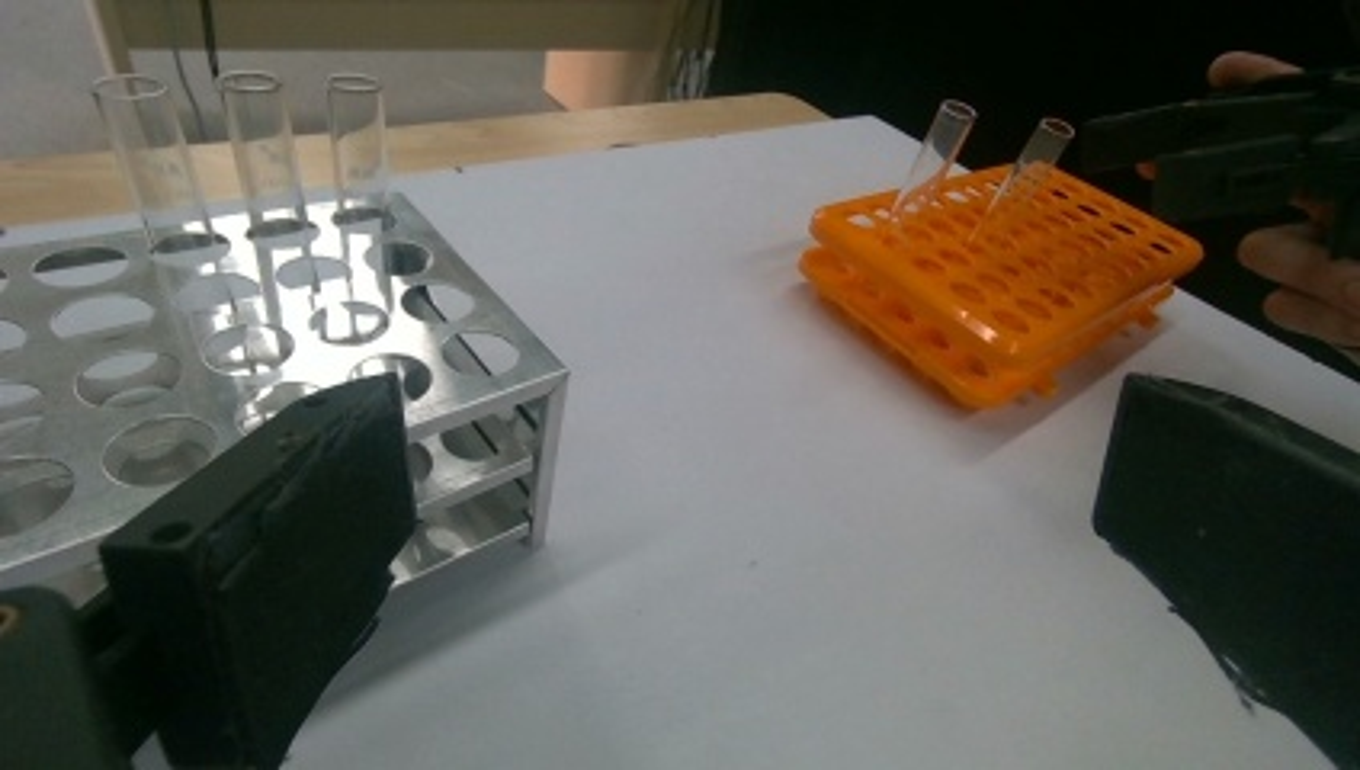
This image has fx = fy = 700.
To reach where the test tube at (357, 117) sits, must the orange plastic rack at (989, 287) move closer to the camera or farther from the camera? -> Closer.
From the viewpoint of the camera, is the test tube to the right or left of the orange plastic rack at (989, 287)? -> Left.
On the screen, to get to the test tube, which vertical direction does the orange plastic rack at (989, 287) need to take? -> Up.
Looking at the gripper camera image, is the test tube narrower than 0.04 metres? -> Yes.
